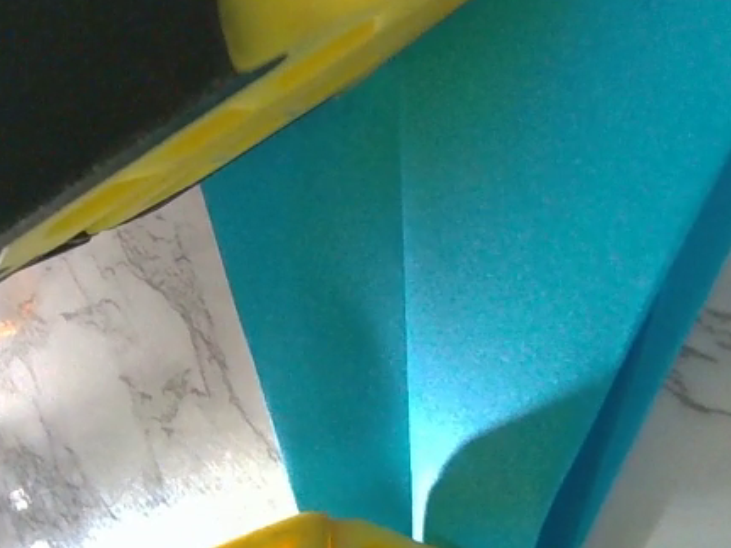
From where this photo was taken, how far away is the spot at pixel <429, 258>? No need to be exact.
0.09 metres
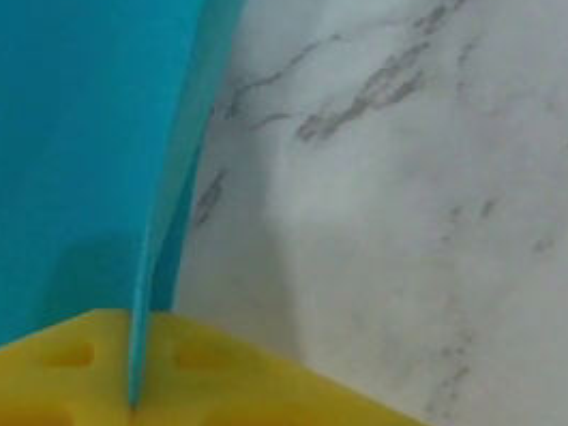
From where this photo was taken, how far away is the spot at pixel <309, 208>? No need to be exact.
0.10 metres
